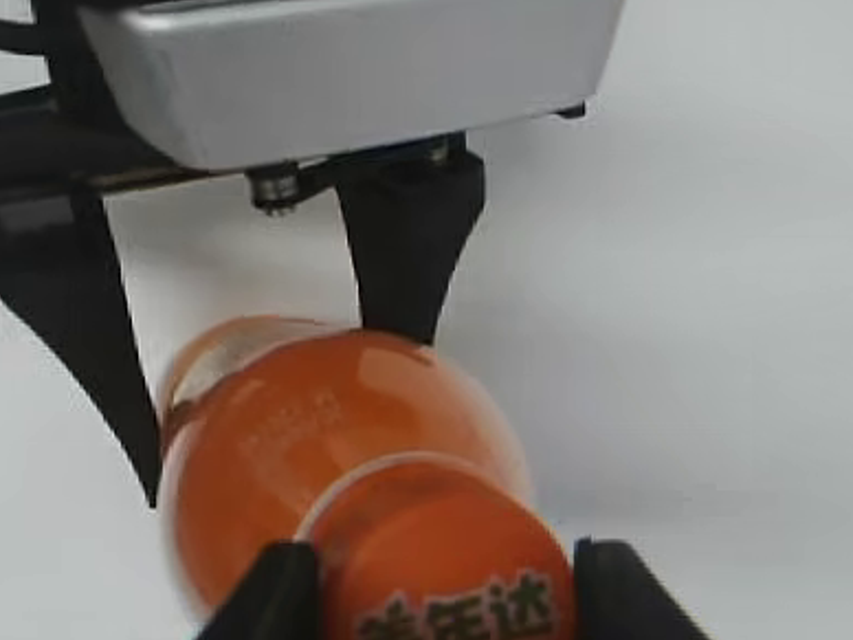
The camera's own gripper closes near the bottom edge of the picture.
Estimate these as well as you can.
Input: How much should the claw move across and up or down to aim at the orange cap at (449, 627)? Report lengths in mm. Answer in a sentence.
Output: Lining up the fingers on the orange cap at (449, 627) means moving them 0 mm to the left and 5 mm up.
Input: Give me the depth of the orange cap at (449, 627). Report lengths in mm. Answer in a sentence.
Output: In camera coordinates, the orange cap at (449, 627) has a depth of 113 mm.
